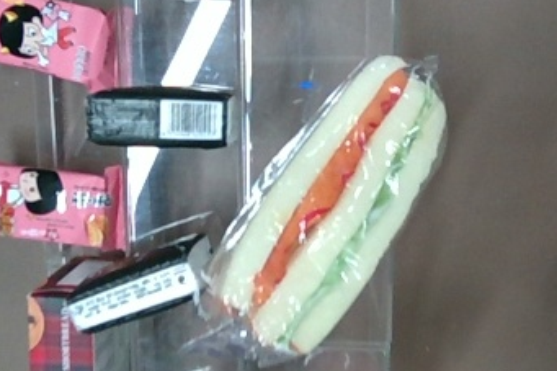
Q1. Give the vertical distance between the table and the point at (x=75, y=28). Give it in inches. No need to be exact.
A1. Its height is 3 in.

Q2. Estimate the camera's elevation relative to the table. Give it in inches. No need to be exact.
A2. The camera is at 18 in.

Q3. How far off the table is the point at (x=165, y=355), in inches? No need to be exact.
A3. It's 1 in up.

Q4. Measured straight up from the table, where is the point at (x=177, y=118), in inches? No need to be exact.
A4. It's 6 in up.

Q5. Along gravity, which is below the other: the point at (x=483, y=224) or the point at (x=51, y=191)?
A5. The point at (x=483, y=224) is lower.

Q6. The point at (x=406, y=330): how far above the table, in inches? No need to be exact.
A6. Its height is 0 in.

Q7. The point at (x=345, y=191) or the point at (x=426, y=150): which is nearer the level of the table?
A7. It's the point at (x=426, y=150).

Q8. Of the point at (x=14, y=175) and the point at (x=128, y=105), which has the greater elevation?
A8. The point at (x=128, y=105) is higher.

